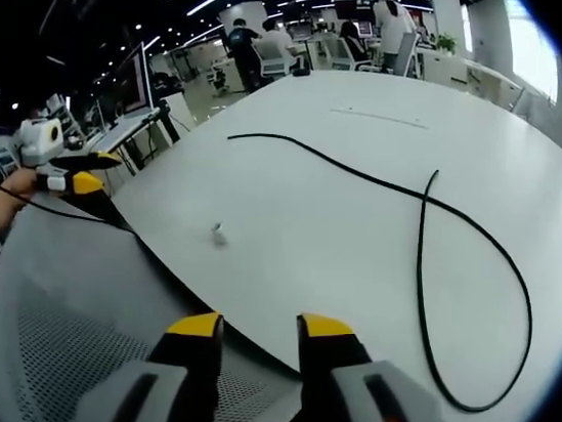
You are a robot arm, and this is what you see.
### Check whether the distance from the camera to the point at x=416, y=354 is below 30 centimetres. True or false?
true

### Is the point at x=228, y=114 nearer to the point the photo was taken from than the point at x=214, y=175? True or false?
false

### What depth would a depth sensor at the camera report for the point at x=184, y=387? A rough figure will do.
5 centimetres.

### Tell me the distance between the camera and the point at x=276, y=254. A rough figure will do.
Roughly 28 centimetres from the viewpoint.

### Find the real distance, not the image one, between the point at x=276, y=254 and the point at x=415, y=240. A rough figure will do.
Close to 19 centimetres.

